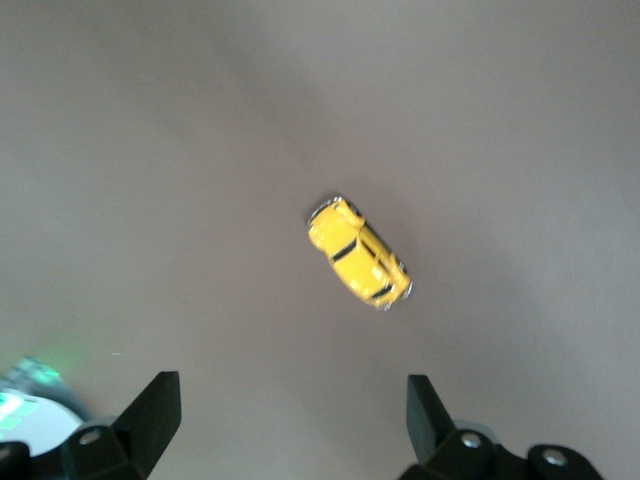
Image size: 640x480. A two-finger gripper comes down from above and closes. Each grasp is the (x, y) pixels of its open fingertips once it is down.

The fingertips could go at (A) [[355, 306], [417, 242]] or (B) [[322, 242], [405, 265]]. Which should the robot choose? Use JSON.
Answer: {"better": "A", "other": "too_narrow"}

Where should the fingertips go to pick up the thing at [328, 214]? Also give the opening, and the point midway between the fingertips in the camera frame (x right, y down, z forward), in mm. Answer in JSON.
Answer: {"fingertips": [[336, 281], [393, 224]], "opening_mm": 78, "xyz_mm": [37, 11, 354]}

